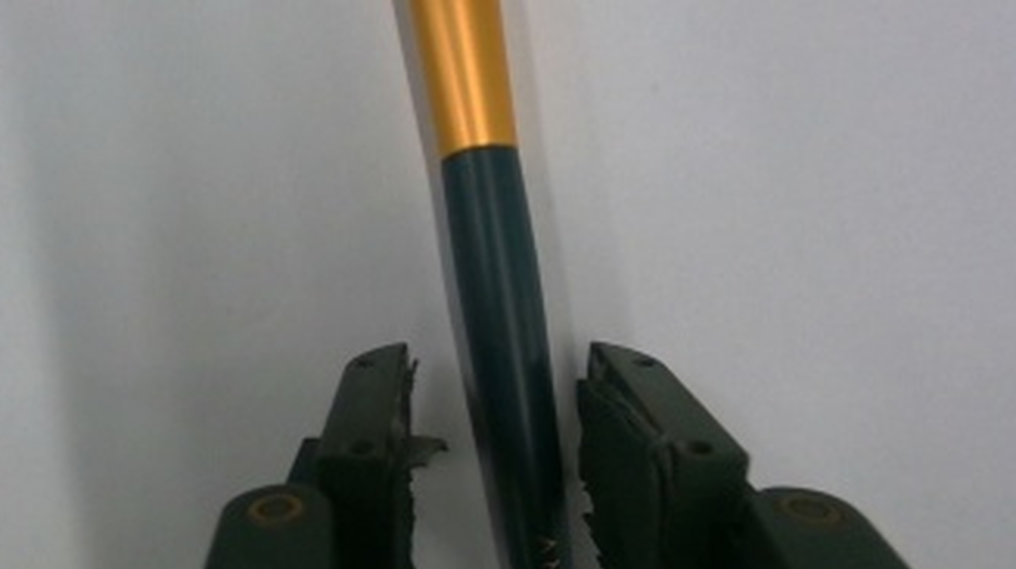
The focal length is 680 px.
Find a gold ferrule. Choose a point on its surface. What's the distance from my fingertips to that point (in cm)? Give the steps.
Where the fingertips would meet: at (490, 412), depth: about 11.2 cm
Gold ferrule: at (467, 38), depth: about 10.0 cm
Forward = object depth - fingertip depth = 10.0 - 11.2 = -1.2 cm
Right of the fingertips: about -0.4 cm
Down from the fingertips: about -5.6 cm
Straight-line distance = sqrt(forward^2 + right^2 + down^2) = sqrt((-1.2)^2 + (-0.4)^2 + (-5.6)^2) = 5.7 cm
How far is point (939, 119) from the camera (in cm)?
10.9
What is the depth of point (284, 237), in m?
0.112
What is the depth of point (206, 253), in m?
0.113
